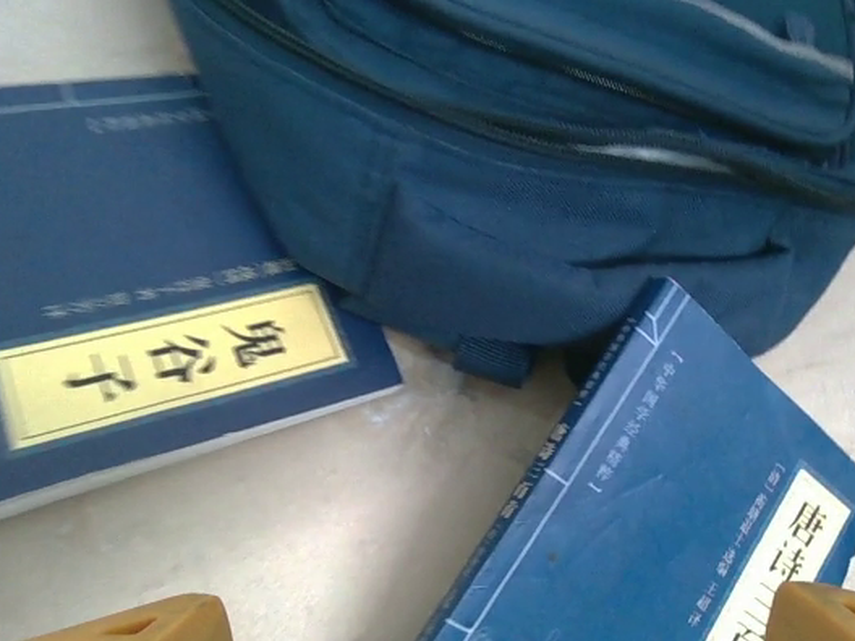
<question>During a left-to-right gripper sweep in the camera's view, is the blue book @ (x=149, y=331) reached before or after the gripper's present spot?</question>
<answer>Before</answer>
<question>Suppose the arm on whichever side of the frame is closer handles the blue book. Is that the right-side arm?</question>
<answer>No</answer>
